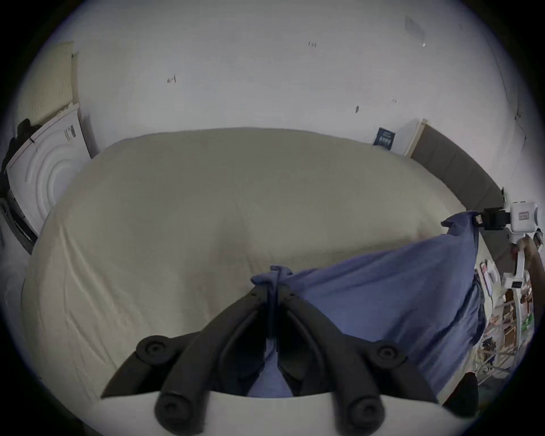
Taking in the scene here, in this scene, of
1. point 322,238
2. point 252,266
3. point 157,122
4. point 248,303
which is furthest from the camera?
point 157,122

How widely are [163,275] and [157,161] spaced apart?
402 millimetres

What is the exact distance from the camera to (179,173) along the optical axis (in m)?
0.364

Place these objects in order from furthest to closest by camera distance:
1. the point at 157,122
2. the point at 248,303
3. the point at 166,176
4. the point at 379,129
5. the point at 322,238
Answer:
the point at 379,129
the point at 157,122
the point at 166,176
the point at 322,238
the point at 248,303

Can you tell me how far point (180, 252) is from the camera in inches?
8.77

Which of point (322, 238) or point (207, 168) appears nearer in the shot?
point (322, 238)

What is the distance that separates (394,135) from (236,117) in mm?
1051

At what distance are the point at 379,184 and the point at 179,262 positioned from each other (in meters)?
0.580

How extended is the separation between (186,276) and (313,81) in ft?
2.958

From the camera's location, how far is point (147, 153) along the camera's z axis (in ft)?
1.455

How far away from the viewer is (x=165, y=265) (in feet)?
0.668

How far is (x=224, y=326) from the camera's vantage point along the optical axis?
2.44 inches

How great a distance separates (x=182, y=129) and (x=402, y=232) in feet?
3.255

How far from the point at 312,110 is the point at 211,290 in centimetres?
88.1

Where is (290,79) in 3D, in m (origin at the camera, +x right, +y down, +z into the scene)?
(0.083, -0.656, 0.568)

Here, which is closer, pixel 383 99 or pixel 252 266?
pixel 252 266

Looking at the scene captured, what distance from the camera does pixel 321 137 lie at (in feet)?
2.353

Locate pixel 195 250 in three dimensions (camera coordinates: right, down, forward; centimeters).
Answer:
(-12.0, 4.9, 23.0)

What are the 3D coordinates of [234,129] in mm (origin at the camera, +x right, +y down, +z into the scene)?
(-182, -421, 673)

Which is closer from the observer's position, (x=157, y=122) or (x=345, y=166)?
(x=345, y=166)

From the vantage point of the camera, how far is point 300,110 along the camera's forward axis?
0.694m

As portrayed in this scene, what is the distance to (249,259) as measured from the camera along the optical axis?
0.232 meters

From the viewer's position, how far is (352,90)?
0.615m
